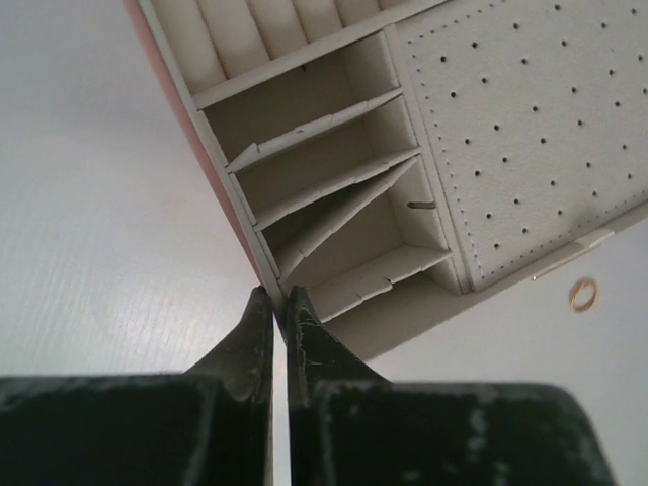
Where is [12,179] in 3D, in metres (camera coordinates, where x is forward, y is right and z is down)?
(0.175, -0.133, -0.027)

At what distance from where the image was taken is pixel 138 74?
18.0 cm

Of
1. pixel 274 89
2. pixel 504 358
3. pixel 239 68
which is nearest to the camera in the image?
pixel 239 68

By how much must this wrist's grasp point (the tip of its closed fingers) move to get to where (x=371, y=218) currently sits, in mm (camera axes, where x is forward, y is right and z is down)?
(39, 34, -29)

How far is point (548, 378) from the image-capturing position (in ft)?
1.013

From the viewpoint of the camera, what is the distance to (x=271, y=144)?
140mm

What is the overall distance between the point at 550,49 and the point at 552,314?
18.3 centimetres

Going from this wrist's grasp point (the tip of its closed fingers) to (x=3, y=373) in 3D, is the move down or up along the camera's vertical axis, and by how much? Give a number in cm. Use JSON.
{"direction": "down", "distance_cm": 4.4}

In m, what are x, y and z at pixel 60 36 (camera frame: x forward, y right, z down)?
(0.167, -0.107, -0.084)

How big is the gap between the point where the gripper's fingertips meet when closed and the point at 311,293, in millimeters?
36

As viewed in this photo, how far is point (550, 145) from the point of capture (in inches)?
6.90

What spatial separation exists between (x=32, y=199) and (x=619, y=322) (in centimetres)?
36.4

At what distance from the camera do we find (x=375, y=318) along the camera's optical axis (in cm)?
18.3

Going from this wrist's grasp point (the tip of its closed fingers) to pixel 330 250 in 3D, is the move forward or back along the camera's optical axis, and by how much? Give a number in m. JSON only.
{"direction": "forward", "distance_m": 0.037}

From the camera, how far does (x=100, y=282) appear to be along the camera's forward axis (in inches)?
7.80

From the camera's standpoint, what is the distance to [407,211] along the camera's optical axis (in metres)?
0.182

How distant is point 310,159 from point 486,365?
19.2 cm

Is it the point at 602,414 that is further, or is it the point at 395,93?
the point at 602,414

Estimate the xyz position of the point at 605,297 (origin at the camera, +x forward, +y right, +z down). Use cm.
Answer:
(30.4, 18.7, 3.6)

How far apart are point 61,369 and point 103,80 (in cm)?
13.9

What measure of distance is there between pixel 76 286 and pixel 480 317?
0.748ft

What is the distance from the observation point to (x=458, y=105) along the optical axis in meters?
0.161

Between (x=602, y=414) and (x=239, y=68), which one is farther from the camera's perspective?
(x=602, y=414)

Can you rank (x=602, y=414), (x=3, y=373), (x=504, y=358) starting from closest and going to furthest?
1. (x=3, y=373)
2. (x=504, y=358)
3. (x=602, y=414)

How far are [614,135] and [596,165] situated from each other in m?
0.014

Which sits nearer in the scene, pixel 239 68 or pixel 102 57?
pixel 239 68

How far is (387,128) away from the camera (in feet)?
0.552
